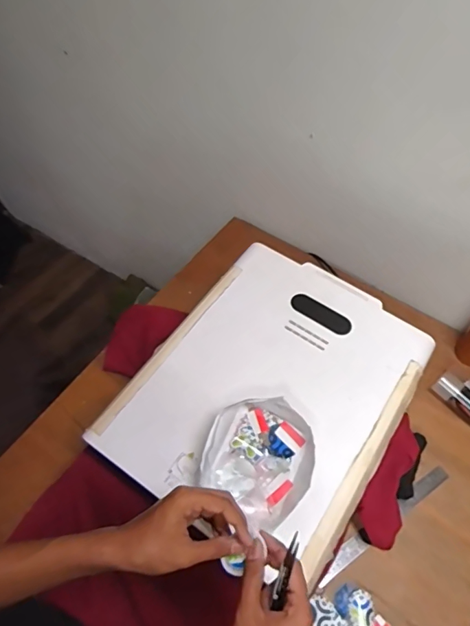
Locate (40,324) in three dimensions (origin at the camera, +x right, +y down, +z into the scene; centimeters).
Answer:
(-83.5, 4.9, 192.3)

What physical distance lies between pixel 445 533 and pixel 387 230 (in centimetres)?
64.4

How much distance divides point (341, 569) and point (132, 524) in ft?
1.562

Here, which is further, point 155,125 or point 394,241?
point 155,125

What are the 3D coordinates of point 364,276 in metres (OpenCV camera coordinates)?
(0.336, -0.095, 1.158)

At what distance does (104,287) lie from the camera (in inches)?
79.03

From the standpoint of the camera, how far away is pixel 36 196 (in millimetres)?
1909

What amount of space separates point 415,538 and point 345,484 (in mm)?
244

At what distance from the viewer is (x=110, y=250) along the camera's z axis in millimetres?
2176

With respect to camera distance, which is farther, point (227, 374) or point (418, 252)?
point (418, 252)

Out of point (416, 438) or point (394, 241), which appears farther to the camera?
point (394, 241)

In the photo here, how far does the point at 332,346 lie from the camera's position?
80.5cm

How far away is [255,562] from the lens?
1.538 ft

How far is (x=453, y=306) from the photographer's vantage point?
1032 millimetres

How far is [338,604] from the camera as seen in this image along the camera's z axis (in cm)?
74.7

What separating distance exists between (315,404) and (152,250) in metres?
1.494

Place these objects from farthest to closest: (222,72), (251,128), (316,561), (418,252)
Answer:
(251,128) > (222,72) > (418,252) > (316,561)

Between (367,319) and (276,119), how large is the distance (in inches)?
40.56

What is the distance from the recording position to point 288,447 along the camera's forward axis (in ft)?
2.302

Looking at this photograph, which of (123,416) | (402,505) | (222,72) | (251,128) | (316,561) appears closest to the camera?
(316,561)

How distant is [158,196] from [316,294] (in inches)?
43.63

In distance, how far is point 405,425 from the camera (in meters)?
0.831

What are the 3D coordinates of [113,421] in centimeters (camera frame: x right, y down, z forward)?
(-19.5, 17.4, 72.0)
